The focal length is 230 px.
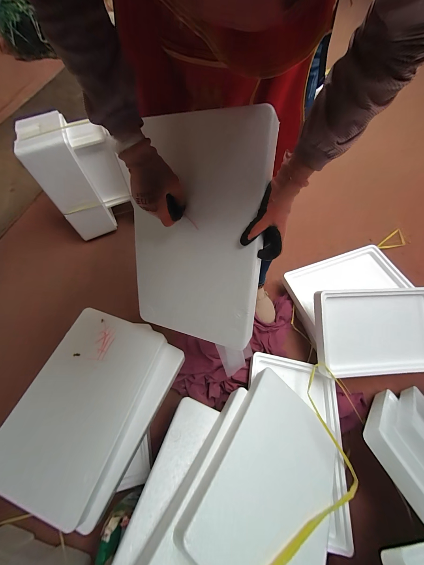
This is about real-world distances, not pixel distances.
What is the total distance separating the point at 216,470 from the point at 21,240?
59.51 inches

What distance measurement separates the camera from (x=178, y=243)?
20.06 inches

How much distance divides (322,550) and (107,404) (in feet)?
1.934

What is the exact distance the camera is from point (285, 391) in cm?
71.3

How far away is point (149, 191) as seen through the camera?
38.6 centimetres

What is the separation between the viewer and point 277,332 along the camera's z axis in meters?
0.907

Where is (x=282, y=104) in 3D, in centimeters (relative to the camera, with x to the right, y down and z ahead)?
(12.9, -32.7, 41.7)

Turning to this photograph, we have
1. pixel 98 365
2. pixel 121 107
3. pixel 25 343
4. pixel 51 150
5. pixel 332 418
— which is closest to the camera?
pixel 121 107

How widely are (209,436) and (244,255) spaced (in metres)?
0.497

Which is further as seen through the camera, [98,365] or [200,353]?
[200,353]

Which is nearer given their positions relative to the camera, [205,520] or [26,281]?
[205,520]

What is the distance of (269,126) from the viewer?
0.372 m

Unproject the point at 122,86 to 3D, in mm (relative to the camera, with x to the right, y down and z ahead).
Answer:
(-126, -278, 322)

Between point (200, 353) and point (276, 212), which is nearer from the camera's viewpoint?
point (276, 212)

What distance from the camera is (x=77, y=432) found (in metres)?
0.586

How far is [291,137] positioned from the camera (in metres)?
0.440

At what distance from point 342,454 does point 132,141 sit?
0.958m

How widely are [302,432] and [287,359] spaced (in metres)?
0.246

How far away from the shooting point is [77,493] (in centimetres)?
52.0

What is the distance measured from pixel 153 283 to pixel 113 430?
0.393m

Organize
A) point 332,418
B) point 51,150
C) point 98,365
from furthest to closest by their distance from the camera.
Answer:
point 51,150 > point 332,418 > point 98,365

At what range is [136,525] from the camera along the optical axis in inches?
18.57

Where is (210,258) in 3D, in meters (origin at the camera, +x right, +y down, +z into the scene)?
(-0.003, -0.050, 0.480)
